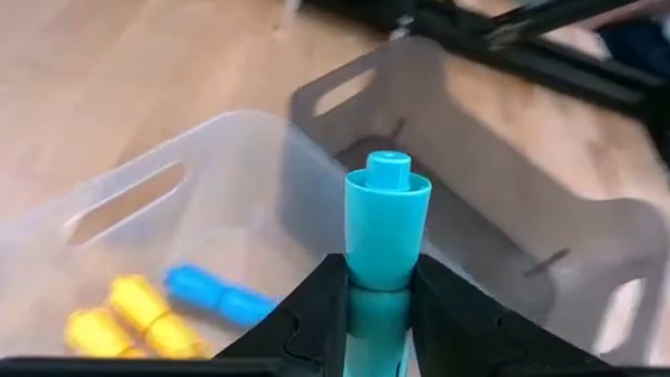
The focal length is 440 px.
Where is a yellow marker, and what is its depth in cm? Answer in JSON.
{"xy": [138, 302], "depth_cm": 19.7}
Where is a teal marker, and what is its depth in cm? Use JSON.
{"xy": [389, 192], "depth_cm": 8.8}
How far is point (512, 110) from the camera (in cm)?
42.0
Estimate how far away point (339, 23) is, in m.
0.42
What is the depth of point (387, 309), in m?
0.09
